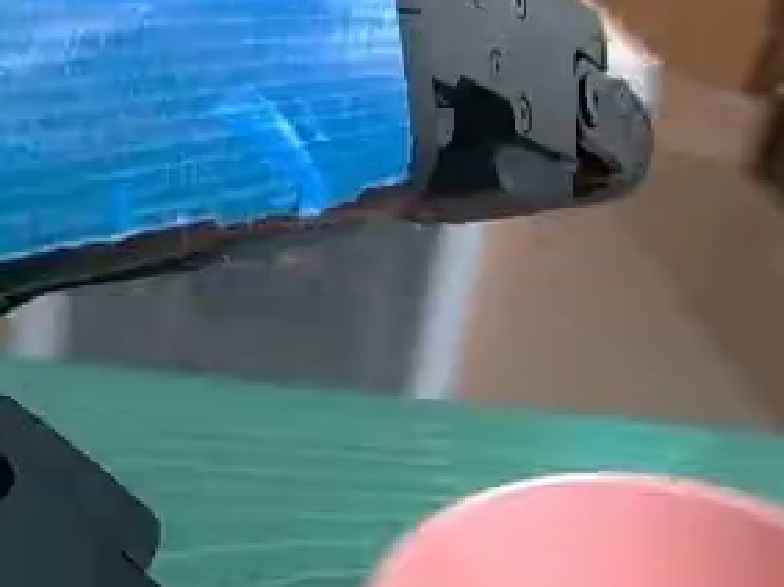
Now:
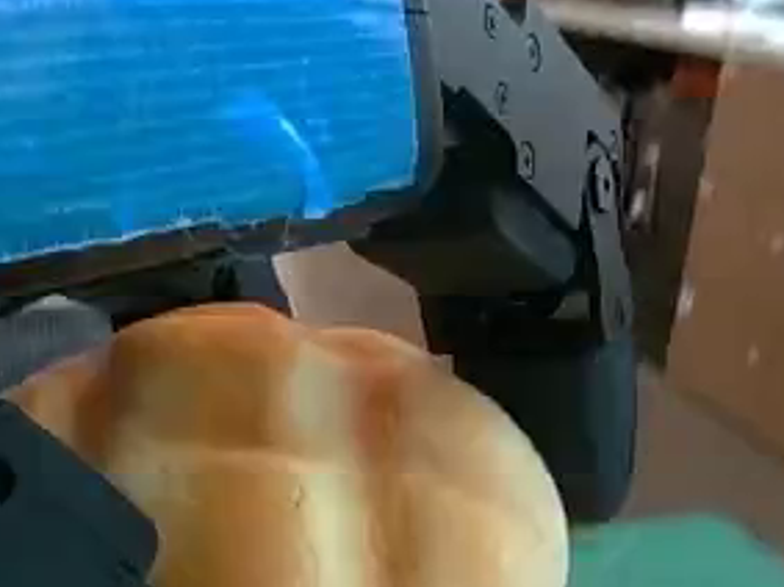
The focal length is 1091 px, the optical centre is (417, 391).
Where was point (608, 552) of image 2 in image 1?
out of view
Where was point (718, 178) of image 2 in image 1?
out of view
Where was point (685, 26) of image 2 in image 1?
out of view
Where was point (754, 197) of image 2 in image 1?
out of view
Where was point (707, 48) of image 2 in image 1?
out of view
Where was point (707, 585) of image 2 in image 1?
out of view
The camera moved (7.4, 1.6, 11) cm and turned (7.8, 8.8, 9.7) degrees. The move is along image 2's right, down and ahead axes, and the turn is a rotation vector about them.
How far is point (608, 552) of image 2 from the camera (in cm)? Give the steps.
In image 1: out of view, so can't triangulate
Depth ≈ 50.5 cm
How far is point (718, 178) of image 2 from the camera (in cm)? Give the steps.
In image 1: out of view, so can't triangulate
Depth ≈ 233.0 cm
